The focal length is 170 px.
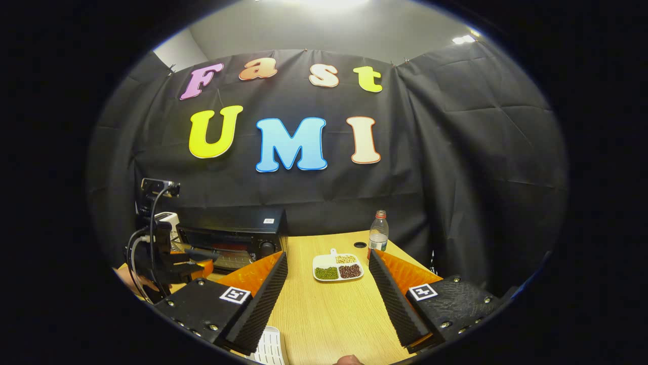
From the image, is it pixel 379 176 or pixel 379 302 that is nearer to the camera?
pixel 379 302

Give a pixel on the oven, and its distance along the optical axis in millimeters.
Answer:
[233, 238], 352 millimeters

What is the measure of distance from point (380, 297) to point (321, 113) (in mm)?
820

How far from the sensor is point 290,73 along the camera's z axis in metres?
0.654

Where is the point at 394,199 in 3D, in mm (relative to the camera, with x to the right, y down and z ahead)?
(351, 80, 775)

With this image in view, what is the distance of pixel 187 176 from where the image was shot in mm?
592

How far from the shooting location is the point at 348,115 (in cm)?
71.9

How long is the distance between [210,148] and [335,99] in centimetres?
66.7

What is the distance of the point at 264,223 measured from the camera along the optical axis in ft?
1.391

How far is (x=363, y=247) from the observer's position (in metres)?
0.581

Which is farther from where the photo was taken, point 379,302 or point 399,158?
point 399,158

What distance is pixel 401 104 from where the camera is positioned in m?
0.779

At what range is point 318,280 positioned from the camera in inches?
15.48

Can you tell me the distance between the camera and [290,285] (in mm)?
366

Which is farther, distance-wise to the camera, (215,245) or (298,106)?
(298,106)

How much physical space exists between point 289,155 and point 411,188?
0.655m

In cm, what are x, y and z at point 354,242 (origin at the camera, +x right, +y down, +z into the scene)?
(12.0, 26.8, 63.1)

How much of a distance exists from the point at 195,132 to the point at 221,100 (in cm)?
23.1
